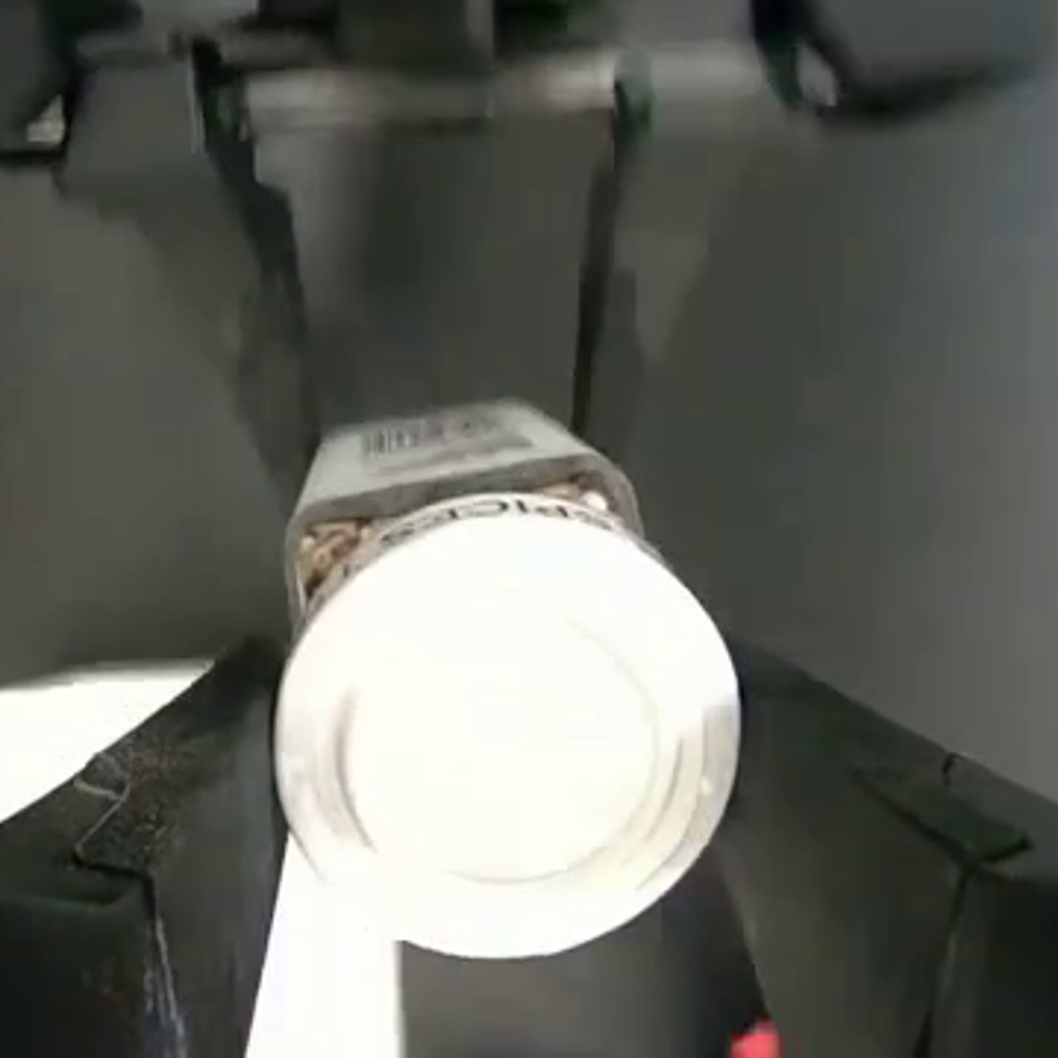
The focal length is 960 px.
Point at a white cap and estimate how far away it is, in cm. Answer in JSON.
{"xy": [506, 715], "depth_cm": 9.1}
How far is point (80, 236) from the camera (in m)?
0.360
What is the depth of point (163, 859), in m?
0.061
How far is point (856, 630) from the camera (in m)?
0.385
